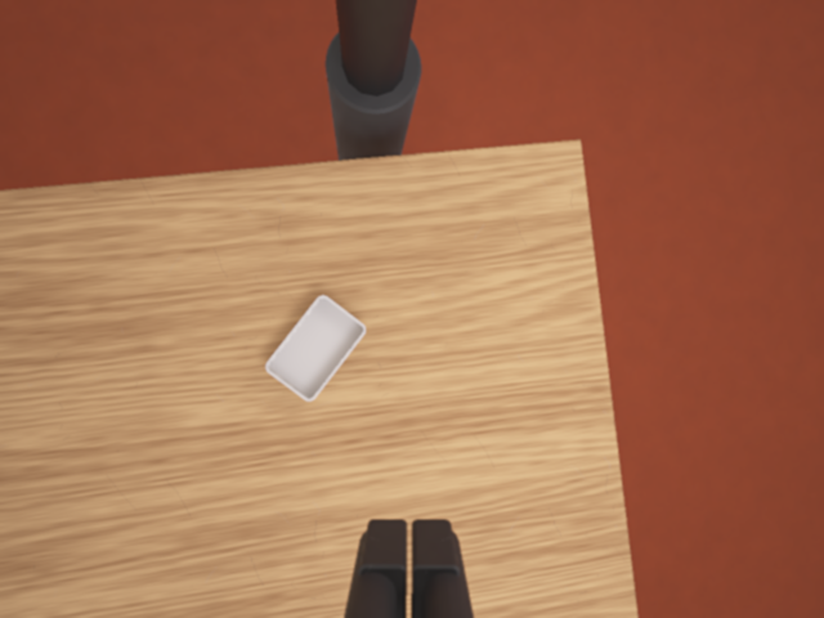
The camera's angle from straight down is 6°.
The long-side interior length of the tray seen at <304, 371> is 3 inches.
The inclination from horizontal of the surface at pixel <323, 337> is 0°.
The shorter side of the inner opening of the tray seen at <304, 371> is 2 inches.
